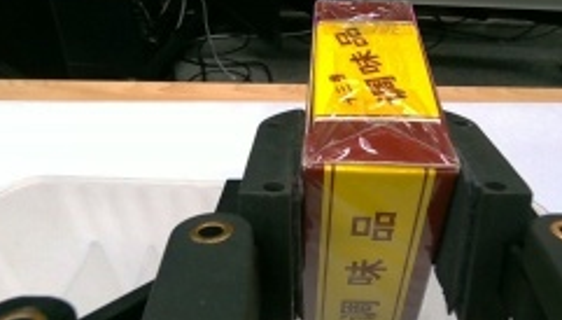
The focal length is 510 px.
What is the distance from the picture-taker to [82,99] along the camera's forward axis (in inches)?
19.08

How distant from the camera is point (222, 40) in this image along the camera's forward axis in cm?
202.7

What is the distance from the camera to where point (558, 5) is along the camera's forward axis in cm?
156.8

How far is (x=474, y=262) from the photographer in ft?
0.254

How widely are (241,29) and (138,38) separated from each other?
0.409 m

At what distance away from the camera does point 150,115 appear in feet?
1.421

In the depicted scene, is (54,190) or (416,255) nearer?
(416,255)

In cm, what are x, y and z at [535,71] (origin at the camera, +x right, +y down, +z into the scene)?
(91.1, -31.7, 173.7)

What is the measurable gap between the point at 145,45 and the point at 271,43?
43.3 centimetres

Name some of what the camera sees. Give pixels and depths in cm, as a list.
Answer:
- red-and-yellow box (369,204): 8.3 cm

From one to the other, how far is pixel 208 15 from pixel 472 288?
203.7 cm

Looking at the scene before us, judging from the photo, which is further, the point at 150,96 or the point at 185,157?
the point at 150,96

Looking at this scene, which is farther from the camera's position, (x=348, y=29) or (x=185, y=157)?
(x=185, y=157)

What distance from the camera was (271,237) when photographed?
0.079m

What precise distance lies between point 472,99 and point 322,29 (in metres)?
0.343

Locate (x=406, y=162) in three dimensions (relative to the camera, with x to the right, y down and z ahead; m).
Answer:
(0.020, 0.000, 0.079)

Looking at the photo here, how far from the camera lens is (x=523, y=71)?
68.66 inches

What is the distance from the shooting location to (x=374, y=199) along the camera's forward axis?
8.2cm
